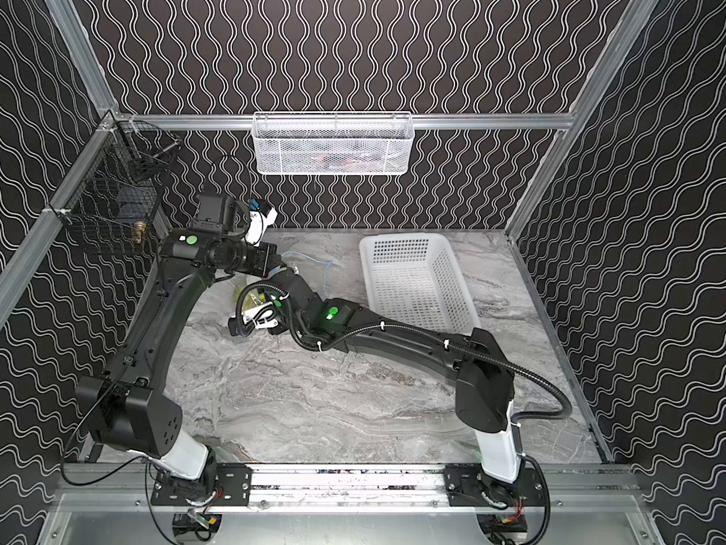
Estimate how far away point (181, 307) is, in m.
0.497
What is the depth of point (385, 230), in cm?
127.2
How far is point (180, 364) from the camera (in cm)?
93.3
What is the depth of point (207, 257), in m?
0.536
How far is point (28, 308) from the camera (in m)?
0.684
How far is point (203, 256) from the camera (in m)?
0.523
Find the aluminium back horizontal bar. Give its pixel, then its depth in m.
(122, 120), 0.927 m
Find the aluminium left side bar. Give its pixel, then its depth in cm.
(33, 241), 66.6 cm
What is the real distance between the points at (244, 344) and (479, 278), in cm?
72.5
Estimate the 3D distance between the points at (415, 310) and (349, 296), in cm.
19.3
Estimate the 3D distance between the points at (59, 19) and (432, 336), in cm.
96.3
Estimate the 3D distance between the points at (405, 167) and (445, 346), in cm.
57.4
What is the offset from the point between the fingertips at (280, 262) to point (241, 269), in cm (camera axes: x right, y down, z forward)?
-6.0, 1.6, -11.2
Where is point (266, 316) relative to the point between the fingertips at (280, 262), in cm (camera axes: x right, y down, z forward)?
-1.8, 10.6, -8.7
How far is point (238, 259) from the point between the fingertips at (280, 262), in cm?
14.9
